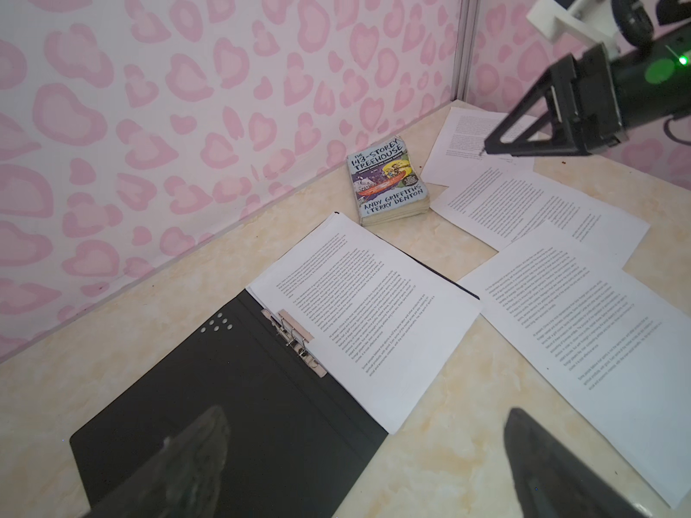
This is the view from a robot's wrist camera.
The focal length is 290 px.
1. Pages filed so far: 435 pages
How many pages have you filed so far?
435 pages
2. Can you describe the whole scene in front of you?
A black folder lies on a cream, marble-patterned surface with printed pages on its right side, and more printed sheets are spread out to the right. A thick paperback book sits near a wall covered in pink heart-like shapes. Part of another black robotic gripper with a green light reaches in from the upper right.
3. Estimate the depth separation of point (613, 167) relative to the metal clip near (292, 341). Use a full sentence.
The depth offset of point (613, 167) relative to the metal clip near (292, 341) is 0.110 m.
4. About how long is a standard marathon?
About 42 kilometres
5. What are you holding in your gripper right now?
Nothing
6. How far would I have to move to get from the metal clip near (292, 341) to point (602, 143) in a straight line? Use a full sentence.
Point (602, 143) lies at a distance from the metal clip near (292, 341) of about 0.403 m.
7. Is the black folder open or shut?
Open
